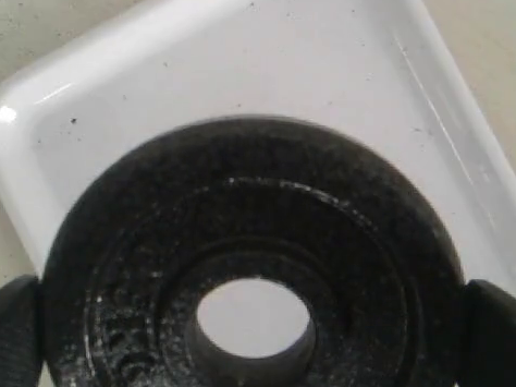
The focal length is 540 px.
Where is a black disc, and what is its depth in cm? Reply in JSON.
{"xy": [218, 203], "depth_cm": 9.0}
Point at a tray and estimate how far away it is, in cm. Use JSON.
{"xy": [309, 26], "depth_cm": 23.8}
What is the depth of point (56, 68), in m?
0.24
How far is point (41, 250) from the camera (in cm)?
24.2
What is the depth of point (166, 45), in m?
0.24
